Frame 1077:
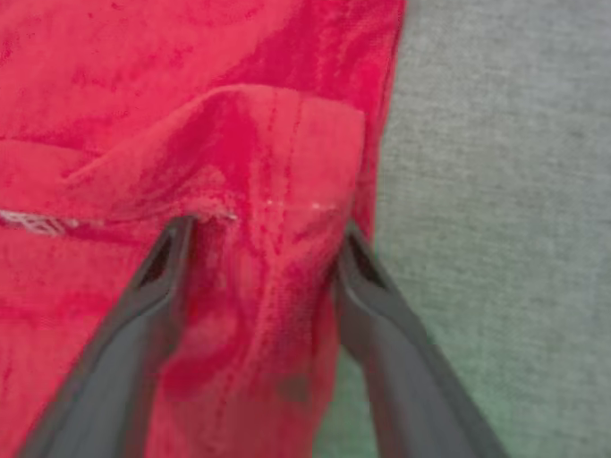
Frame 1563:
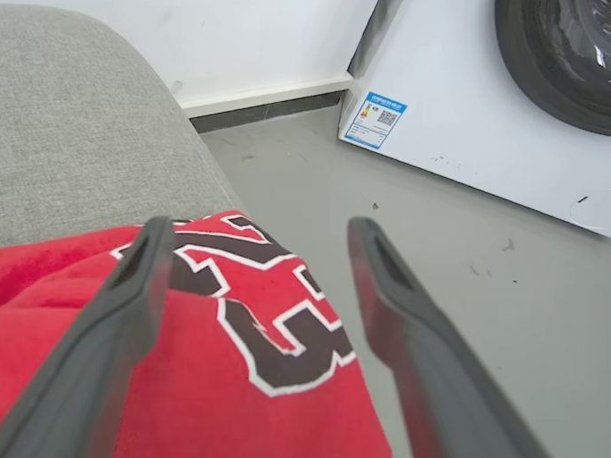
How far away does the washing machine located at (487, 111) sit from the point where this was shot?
78.8 centimetres.
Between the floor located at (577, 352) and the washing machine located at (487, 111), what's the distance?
44.2 centimetres.
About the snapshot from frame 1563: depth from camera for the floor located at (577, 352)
80.1 centimetres.
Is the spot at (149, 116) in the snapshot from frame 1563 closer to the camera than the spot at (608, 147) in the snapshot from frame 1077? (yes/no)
No.
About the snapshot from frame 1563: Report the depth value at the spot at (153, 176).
24.0 centimetres.
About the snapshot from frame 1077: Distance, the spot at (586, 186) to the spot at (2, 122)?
14.4 centimetres.
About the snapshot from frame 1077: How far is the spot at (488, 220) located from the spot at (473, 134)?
2.1 centimetres.
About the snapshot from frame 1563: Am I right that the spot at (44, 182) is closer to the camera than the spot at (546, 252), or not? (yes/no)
Yes.
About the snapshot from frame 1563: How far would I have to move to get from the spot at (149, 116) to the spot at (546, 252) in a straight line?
87.8 centimetres.
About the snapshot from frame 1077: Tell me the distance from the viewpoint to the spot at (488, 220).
10.5 centimetres.
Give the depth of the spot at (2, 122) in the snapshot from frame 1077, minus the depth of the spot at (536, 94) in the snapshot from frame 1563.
-62.0 centimetres.
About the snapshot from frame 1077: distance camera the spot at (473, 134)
10.7 centimetres.
